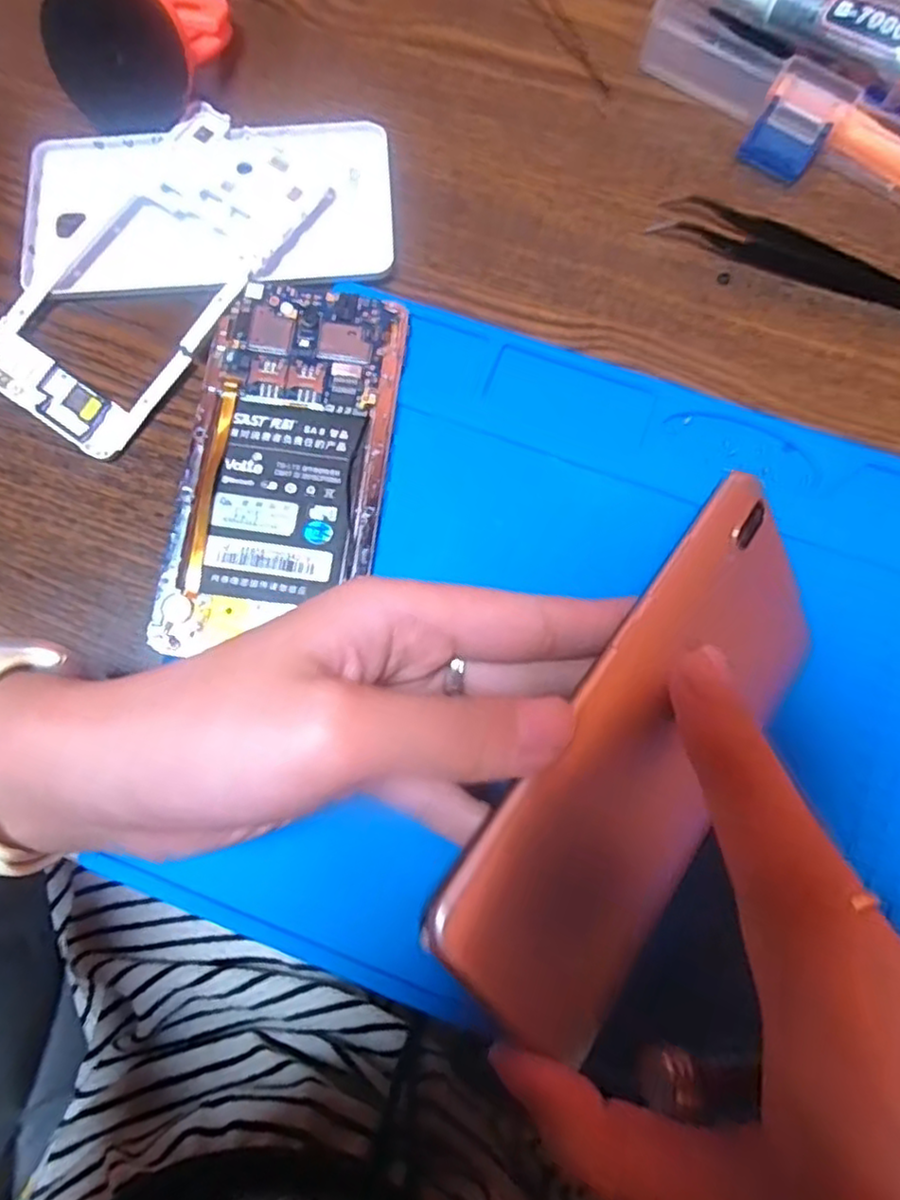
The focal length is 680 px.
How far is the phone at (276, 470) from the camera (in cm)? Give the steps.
Opposite edges: (269, 284), (188, 656)
Physical size across the line of sight ≈ 13.6 cm
Apparent size = √((269 − 188)² + (656 − 284)²) = 381 px
Depth = focal length × physical size ÷ apparent size = 680 × 13.6 ÷ 381 = 24.3 cm
